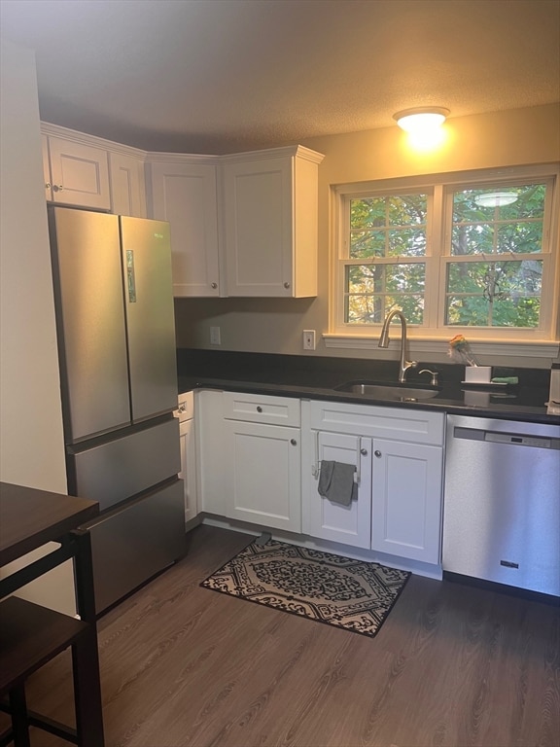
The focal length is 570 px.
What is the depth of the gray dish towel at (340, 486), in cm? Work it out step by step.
Edge pixels: (338, 461), (338, 505)
Actual size ~ 21.7 cm
Size in the image = 505 - 461 = 44 px
Depth = focal length * actual size / size in the image = 570 * 21.7 / 44 = 281.1 cm
